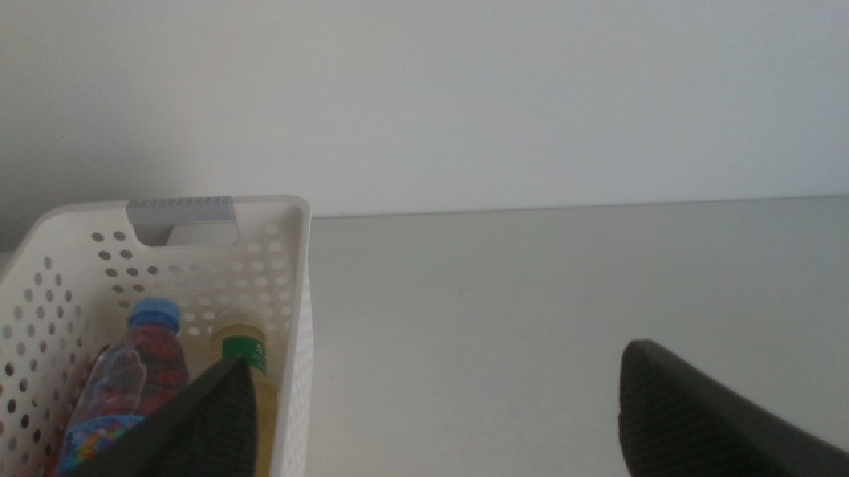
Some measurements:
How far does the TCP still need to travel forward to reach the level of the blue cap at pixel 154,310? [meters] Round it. about 0.28 m
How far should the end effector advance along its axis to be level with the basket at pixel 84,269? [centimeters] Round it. about 31 cm
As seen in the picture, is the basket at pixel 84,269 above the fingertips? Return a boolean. true
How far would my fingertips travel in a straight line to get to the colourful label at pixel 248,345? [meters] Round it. about 0.39 m
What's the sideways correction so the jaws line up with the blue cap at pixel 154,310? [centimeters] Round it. 20 cm to the left
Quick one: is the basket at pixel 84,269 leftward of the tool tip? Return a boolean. true
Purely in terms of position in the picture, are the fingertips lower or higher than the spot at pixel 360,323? lower
